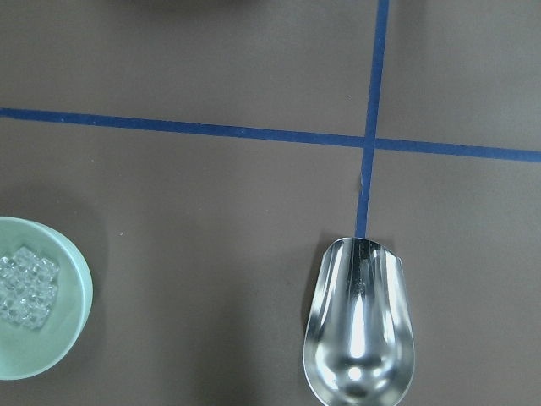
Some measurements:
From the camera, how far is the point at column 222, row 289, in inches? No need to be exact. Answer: 15 inches.
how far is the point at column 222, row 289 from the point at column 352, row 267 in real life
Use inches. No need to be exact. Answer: 5 inches.
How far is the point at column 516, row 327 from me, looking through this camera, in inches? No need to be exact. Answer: 14 inches.
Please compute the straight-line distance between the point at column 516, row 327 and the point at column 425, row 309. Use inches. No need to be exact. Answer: 3 inches.
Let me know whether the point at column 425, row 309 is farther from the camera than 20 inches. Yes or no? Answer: No.
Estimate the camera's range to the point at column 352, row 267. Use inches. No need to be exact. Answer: 14 inches.
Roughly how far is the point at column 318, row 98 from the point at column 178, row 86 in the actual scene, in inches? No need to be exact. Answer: 5 inches.
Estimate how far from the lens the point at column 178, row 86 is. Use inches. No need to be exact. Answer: 14 inches.
